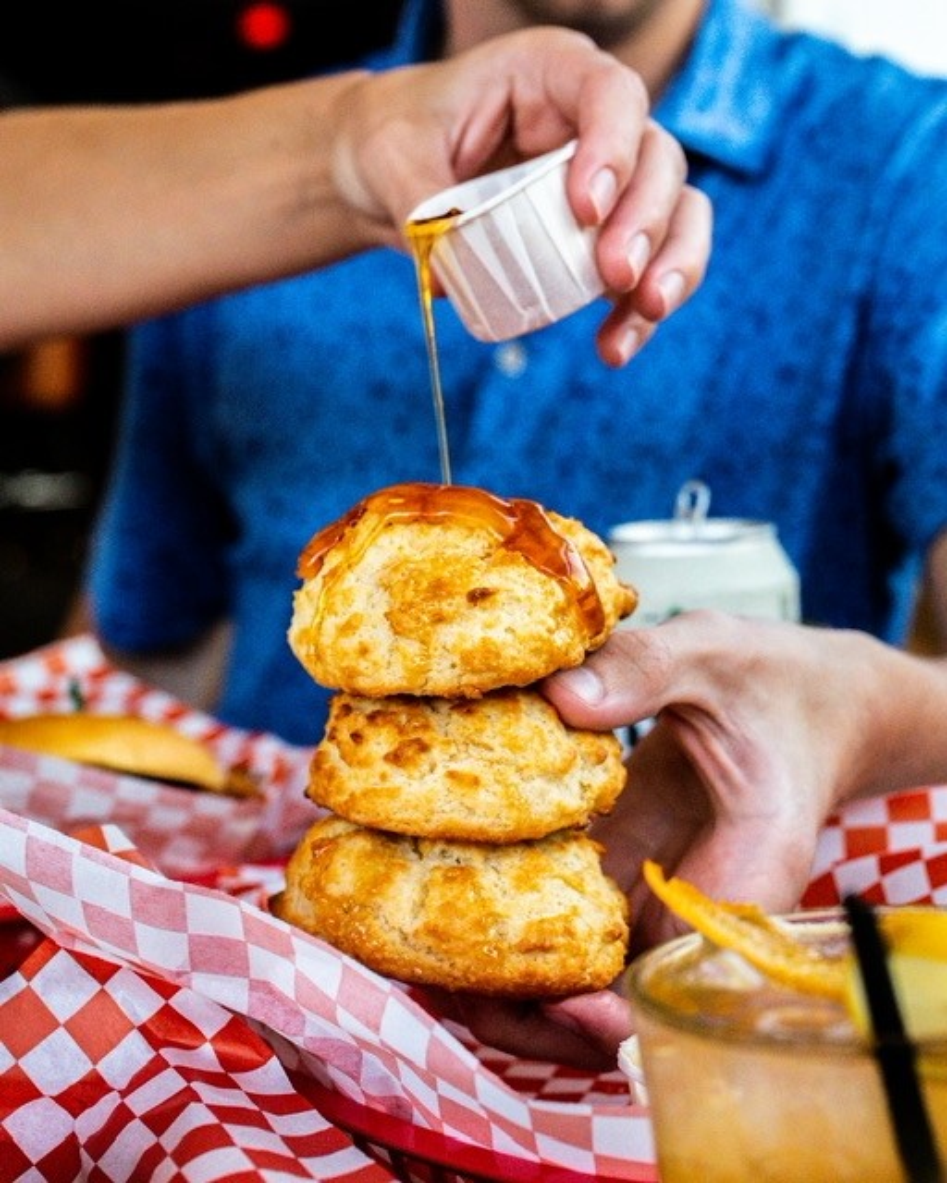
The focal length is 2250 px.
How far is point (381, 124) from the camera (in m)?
0.788
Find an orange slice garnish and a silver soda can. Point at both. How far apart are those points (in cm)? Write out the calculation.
Orange slice garnish: pixel (751, 938), depth ~ 43.0 cm
Silver soda can: pixel (703, 564), depth ~ 70.9 cm
Gap in the image plane ~ 7.7 cm
Depth gap = 70.9 - 43.0 = 27.9 cm
Distance = sqrt(gap in the image plane**2 + depth gap**2) = sqrt(7.7**2 + 27.9**2) = 28.9 cm
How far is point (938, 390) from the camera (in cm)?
95.4
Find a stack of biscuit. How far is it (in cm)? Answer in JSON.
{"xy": [459, 743], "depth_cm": 54.6}
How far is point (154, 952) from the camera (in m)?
0.514
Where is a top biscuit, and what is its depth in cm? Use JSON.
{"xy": [452, 594], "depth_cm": 53.5}
